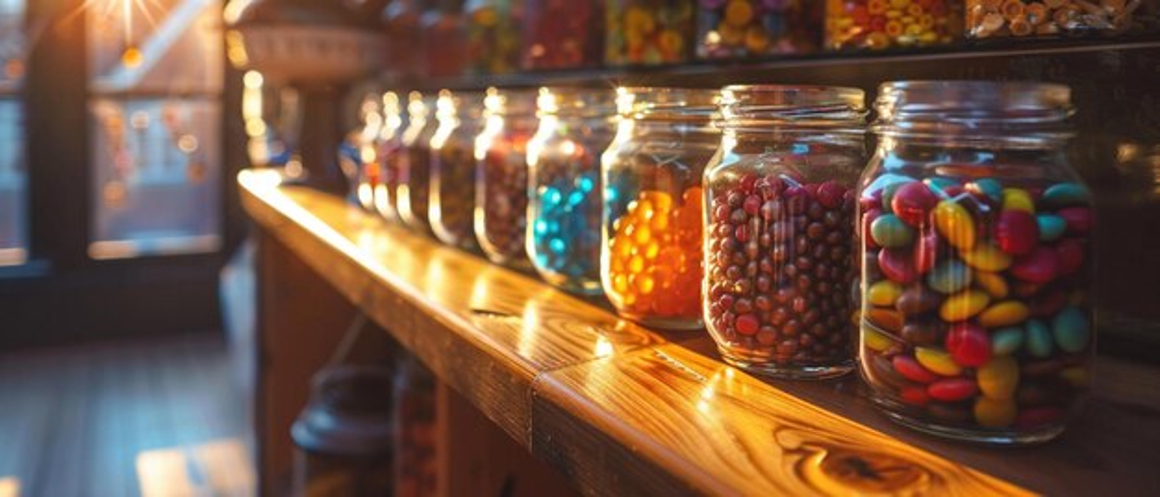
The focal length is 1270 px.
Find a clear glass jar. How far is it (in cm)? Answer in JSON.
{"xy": [977, 260], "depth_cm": 44.6}
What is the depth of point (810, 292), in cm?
52.2
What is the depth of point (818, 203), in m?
0.522
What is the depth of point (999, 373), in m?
0.447
